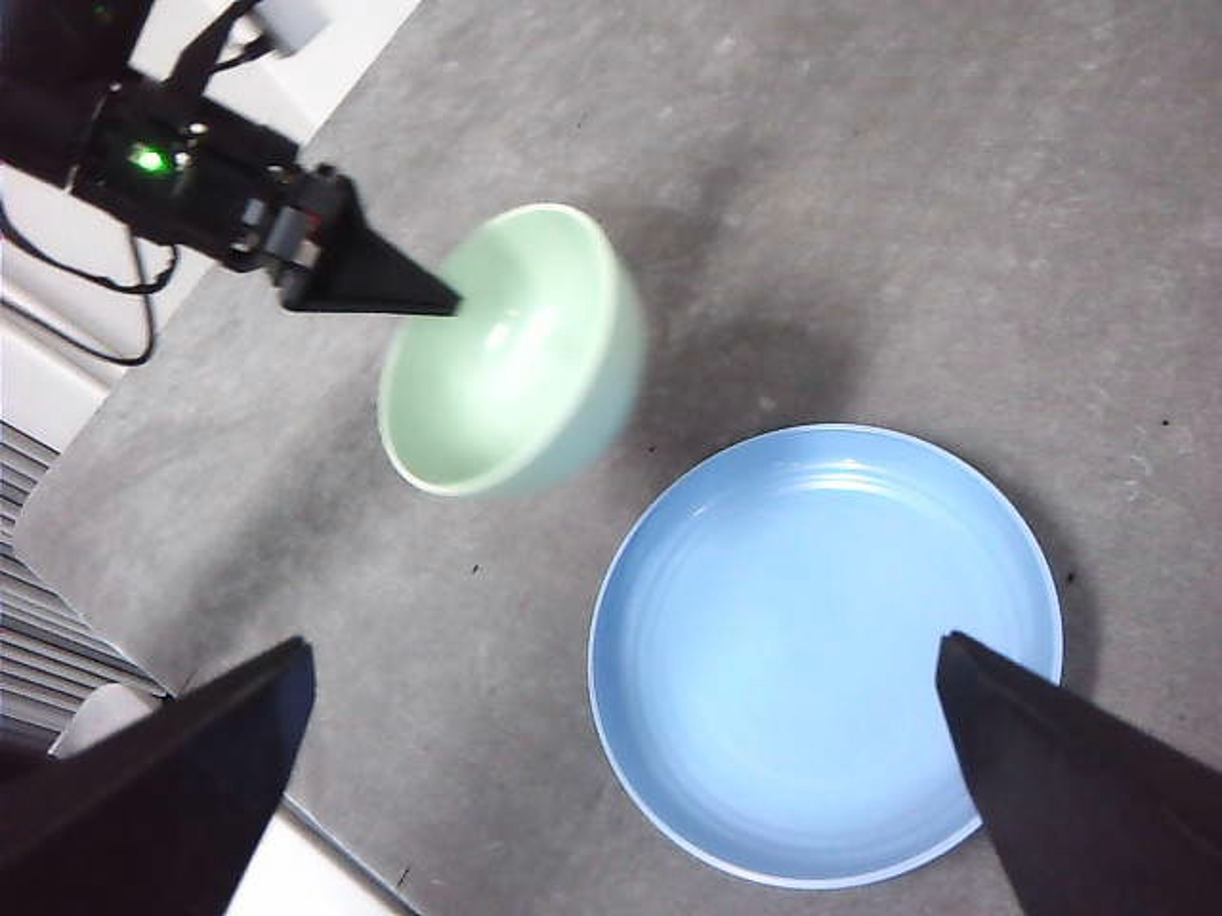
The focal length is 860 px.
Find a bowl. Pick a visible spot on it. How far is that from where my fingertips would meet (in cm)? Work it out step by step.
Where the fingertips would meet: at (633, 662), depth ≈ 12.3 cm
Bowl: at (506, 352), depth ≈ 43.2 cm
Ahead = object depth - fingertip depth = 43.2 - 12.3 = 30.9 cm
Right of the fingertips ≈ -6.1 cm
Down from the fingertips ≈ -8.2 cm
Distance = √(ahead² + right² + down²) = √(30.9² + (-6.1)² + (-8.2)²) = 32.5 cm
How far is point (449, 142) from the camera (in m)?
0.735
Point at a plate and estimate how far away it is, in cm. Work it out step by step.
Pixel: (825, 651)
Edge pixels: (703, 859), (934, 446)
Span in pixels = √((934 - 703)² + (859 - 446)²) = 473 px
Physical span ≈ 19.6 cm
Depth = focal length × physical span / span in pixels = 860 × 19.6 / 473 = 35.6 cm
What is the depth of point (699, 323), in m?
0.506
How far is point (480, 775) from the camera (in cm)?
41.9
